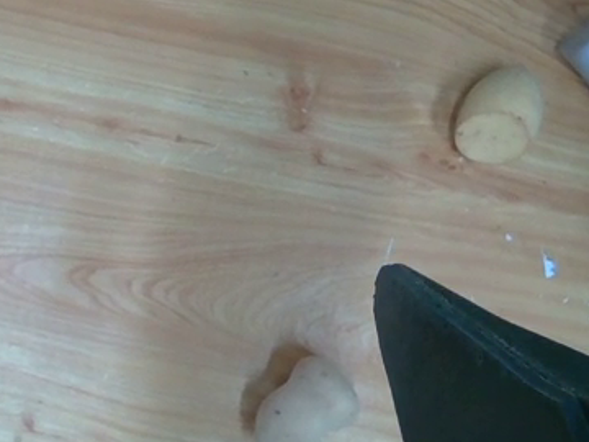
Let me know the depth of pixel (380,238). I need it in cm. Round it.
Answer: Approx. 40 cm
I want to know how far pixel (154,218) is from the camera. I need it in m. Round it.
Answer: Approx. 0.37 m
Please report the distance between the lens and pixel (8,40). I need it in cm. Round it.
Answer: Approx. 35 cm
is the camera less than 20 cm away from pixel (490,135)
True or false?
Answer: False
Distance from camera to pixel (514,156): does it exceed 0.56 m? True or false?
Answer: False
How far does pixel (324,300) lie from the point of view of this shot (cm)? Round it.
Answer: Approx. 39 cm
